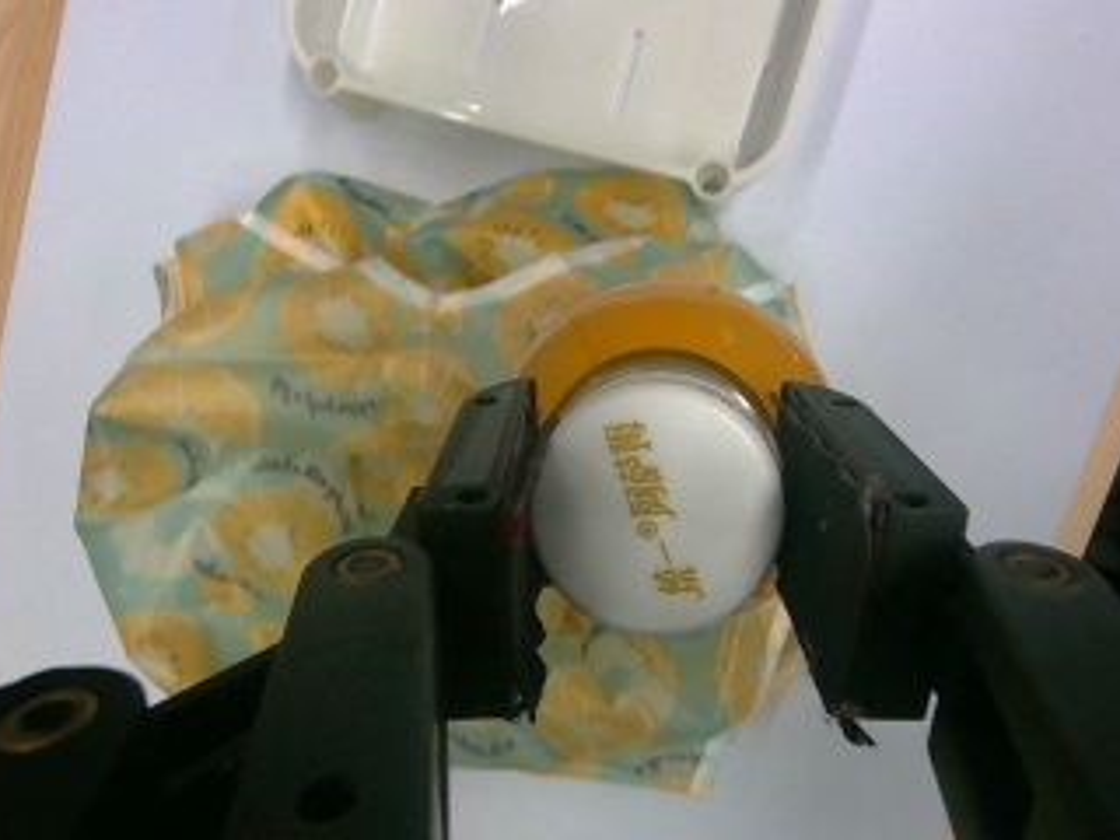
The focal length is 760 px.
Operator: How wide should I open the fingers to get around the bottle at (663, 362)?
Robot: It measures about 3.0 centimeters.
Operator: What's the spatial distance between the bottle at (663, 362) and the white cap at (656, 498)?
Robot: Just about 1.8 centimeters.
